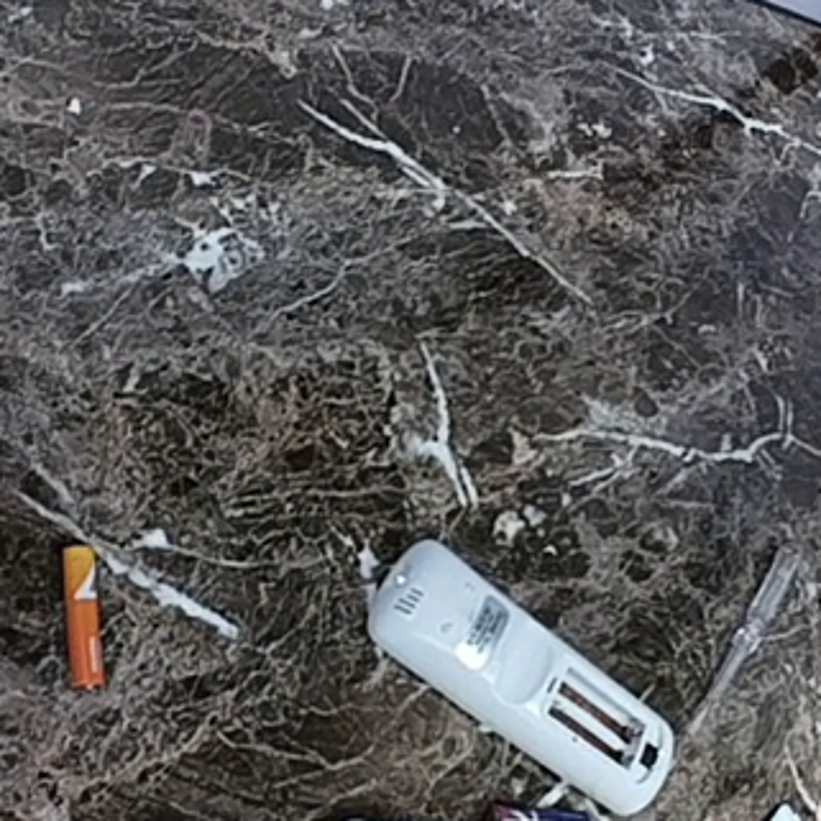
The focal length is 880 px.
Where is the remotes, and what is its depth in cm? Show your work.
Location: (523, 676)
Endpoints: (488, 727), (558, 638)
Apparent span = √((558 − 488)² + (727 − 638)²) = 113 px
Actual span ≈ 4.2 cm
Depth = focal length × actual span ÷ apparent span = 880 × 4.2 ÷ 113 = 32.7 cm
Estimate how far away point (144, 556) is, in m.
0.266
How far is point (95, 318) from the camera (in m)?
0.284
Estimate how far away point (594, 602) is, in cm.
36.7
